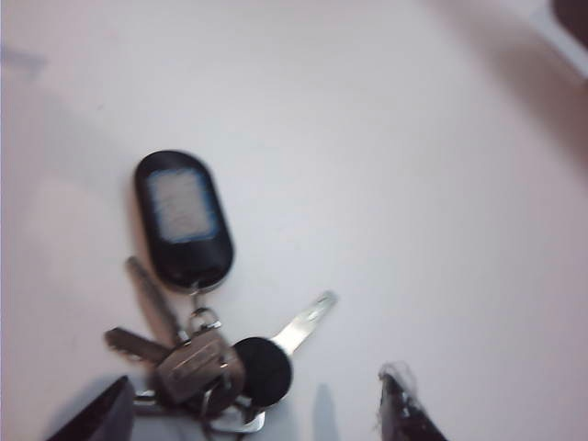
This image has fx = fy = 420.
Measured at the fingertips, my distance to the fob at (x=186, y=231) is 9.6 centimeters.
